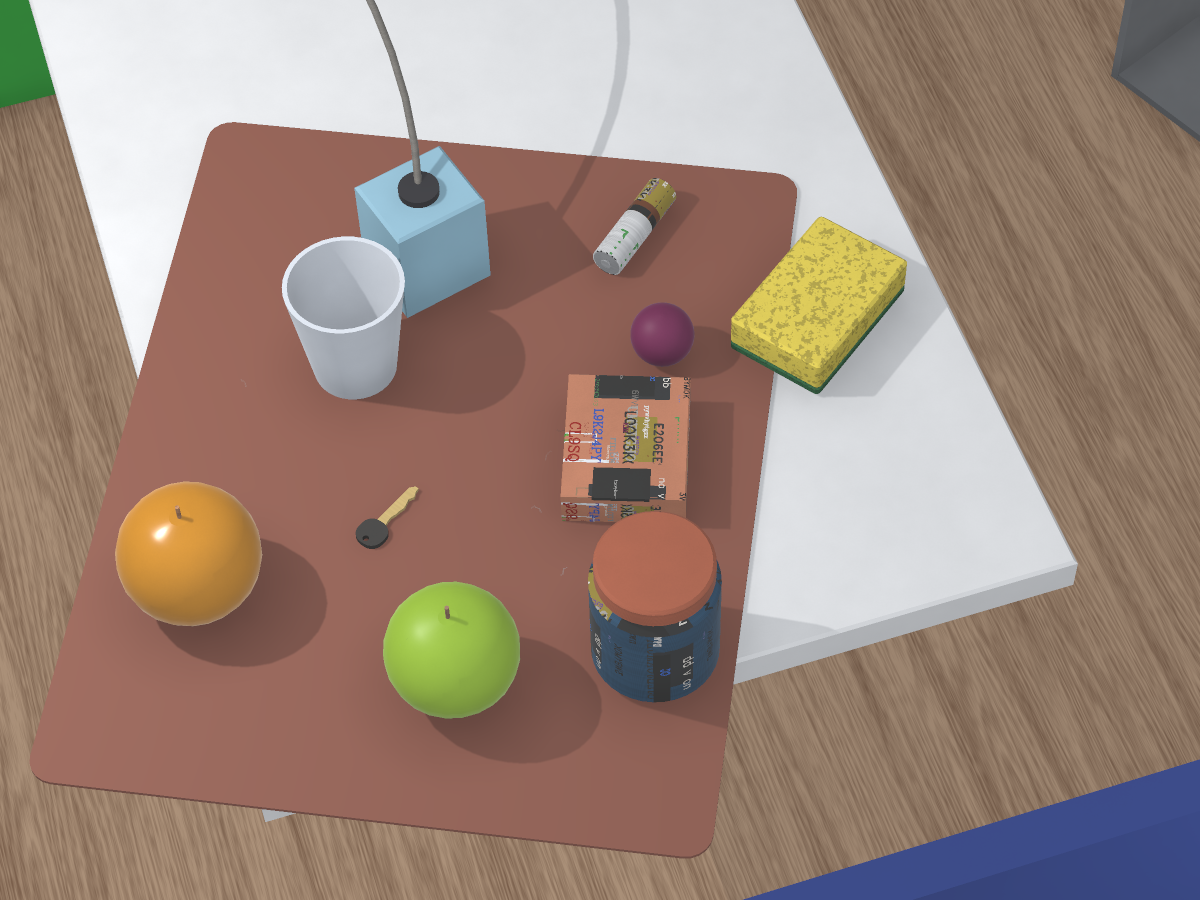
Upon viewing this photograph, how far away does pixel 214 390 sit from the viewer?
1773mm

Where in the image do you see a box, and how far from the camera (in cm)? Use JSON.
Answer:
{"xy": [625, 446], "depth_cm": 170.9}

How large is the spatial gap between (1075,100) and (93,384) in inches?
41.63

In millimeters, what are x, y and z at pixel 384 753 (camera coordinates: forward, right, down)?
(1624, -123, 173)

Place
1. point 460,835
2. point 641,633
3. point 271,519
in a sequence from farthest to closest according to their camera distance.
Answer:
point 460,835 > point 271,519 > point 641,633

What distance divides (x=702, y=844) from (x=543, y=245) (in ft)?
1.44

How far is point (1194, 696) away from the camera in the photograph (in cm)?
257.9

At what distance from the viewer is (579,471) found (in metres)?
1.70

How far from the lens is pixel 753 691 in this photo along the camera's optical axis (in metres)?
2.59

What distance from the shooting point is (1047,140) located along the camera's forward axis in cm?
295.8

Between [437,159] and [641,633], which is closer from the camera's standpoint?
[641,633]

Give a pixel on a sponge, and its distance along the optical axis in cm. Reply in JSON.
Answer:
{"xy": [818, 304], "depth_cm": 176.4}

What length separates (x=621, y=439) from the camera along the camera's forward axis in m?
1.71

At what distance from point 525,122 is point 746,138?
0.15 meters

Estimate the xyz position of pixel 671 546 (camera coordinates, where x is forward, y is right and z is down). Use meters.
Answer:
(1.584, 0.040, 0.054)

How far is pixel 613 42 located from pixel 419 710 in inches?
21.43

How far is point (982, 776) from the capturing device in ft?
8.32

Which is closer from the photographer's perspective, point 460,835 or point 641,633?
point 641,633

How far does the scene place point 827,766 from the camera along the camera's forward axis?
254.5 centimetres
